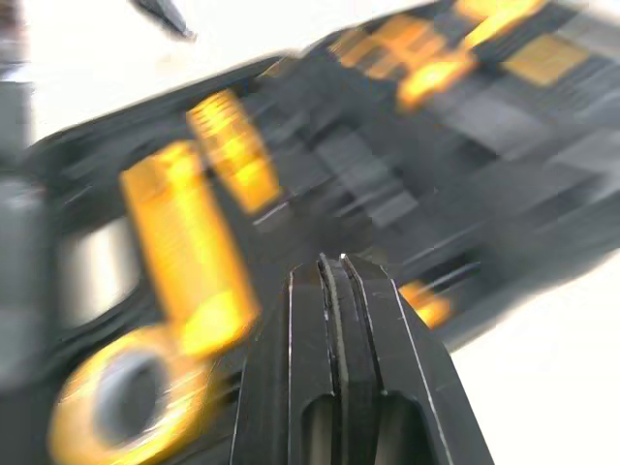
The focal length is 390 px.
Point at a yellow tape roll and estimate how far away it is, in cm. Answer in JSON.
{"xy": [84, 428], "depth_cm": 13.4}
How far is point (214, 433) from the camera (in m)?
0.136
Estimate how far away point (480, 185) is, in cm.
17.3
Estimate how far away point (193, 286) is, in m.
0.166
